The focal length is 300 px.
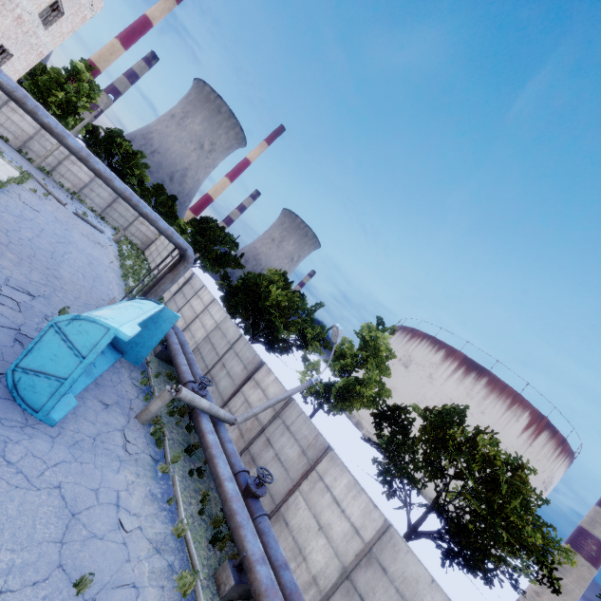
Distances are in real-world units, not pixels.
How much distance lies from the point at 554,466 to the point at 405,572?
282 feet

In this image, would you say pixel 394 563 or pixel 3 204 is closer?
pixel 394 563

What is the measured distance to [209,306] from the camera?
72.6 ft

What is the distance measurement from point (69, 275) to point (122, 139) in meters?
31.3

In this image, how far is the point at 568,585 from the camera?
141 ft

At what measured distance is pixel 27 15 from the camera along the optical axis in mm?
13830

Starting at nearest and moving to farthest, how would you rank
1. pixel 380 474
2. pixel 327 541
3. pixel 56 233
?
pixel 327 541, pixel 380 474, pixel 56 233

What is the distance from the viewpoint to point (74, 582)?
5.30 m

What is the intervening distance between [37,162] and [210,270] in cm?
1936

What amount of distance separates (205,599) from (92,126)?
154 feet

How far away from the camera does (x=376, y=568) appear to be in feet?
27.7

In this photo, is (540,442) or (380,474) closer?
(380,474)

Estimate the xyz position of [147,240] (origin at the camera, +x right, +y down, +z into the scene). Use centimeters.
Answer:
(-1992, -777, 3956)

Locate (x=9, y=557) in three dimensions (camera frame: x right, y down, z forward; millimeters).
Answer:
(-4696, 4157, 4902)

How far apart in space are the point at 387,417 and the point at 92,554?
441 inches

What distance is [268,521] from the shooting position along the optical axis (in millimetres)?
8918

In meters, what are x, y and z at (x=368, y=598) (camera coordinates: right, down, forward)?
(1.83, 8.01, 8.14)

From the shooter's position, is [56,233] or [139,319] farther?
[56,233]

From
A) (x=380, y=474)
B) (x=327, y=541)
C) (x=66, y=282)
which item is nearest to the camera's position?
(x=327, y=541)

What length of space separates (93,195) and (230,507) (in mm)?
38769

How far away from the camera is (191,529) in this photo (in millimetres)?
8303

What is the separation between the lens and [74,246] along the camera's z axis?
20111 mm

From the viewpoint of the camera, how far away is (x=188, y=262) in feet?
53.4
